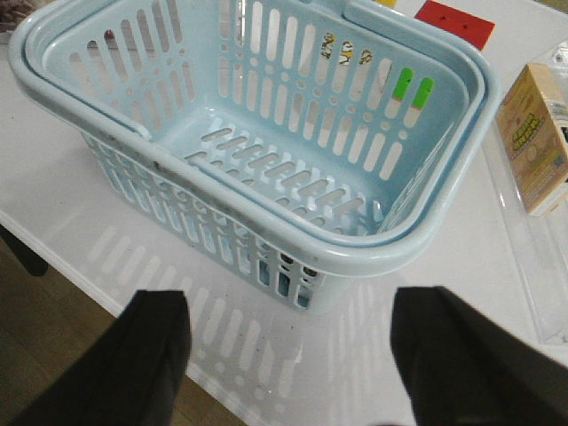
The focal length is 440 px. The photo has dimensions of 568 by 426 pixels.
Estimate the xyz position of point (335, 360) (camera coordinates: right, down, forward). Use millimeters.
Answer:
(48, 138, 383)

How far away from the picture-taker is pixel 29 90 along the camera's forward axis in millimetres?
288

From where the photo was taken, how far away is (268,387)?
1.205 feet

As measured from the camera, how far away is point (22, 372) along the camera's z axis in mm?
1090

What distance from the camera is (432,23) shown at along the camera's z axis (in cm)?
52.1

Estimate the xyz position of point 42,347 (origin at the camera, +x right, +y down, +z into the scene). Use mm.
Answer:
(-611, 370, 1127)

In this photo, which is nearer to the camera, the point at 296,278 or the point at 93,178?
the point at 296,278

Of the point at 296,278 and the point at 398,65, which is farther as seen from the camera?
the point at 398,65

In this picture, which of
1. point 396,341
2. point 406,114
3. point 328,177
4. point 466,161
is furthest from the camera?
point 328,177

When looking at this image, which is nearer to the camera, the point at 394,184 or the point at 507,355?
the point at 507,355

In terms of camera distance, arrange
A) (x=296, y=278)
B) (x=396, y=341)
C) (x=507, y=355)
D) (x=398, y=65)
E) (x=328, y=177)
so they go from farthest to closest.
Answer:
(x=328, y=177) > (x=398, y=65) > (x=296, y=278) > (x=396, y=341) > (x=507, y=355)

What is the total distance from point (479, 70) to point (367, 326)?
234 millimetres

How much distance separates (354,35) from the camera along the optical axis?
372mm

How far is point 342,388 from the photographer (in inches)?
14.64

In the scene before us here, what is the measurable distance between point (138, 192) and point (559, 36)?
67.4 centimetres

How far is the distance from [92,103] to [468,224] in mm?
385

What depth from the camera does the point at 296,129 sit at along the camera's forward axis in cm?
48.7

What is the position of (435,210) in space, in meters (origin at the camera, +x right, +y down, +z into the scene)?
(0.088, 0.005, 0.250)

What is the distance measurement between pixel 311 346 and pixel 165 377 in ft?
1.049

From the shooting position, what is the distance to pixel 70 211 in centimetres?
44.4

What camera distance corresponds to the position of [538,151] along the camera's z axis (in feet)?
1.528

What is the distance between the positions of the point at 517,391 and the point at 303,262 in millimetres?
174

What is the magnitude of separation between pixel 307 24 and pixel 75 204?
28.9cm
